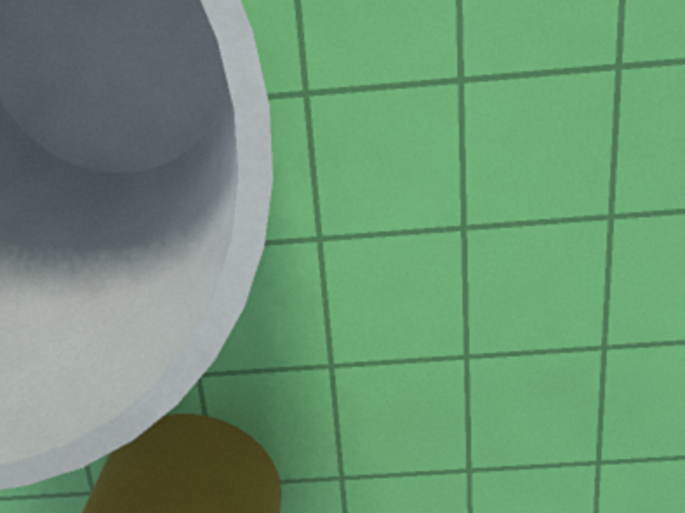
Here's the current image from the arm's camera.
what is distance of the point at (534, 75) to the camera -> 5.9 in
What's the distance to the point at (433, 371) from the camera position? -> 6.7 in
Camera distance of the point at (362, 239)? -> 6.3 in
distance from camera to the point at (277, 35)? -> 5.8 in
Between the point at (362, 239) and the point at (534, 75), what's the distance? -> 1.8 in
